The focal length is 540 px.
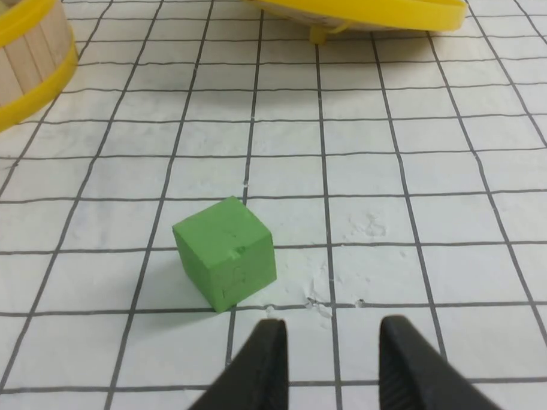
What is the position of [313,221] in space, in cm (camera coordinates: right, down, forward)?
(2.3, 0.9, 30.3)

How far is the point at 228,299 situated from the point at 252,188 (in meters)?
0.088

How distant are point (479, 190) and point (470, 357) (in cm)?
11.6

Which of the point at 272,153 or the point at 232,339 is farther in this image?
the point at 272,153

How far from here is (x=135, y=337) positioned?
10.01 inches

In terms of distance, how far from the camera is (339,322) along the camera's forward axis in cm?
25.2

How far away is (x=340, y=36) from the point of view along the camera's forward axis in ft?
1.525

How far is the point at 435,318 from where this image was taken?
0.251 meters

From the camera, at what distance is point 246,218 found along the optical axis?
256mm

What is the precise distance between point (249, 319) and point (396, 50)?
0.923 feet

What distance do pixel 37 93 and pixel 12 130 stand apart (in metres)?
0.032

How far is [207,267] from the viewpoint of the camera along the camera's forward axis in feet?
0.776

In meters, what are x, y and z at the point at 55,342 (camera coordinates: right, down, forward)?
(-0.099, 0.063, 0.255)

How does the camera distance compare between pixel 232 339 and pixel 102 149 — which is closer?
pixel 232 339

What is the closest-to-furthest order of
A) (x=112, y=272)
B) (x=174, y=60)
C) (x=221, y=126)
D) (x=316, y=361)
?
(x=316, y=361)
(x=112, y=272)
(x=221, y=126)
(x=174, y=60)

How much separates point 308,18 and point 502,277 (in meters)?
0.230

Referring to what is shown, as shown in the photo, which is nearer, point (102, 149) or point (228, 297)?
point (228, 297)

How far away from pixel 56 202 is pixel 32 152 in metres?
0.056

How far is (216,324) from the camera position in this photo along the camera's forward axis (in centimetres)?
25.6

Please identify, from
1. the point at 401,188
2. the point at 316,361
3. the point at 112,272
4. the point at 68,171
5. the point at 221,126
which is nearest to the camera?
the point at 316,361

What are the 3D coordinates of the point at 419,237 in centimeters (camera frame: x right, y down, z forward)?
(7.9, 1.8, 29.0)

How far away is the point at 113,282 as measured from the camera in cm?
27.9

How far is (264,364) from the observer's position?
92mm
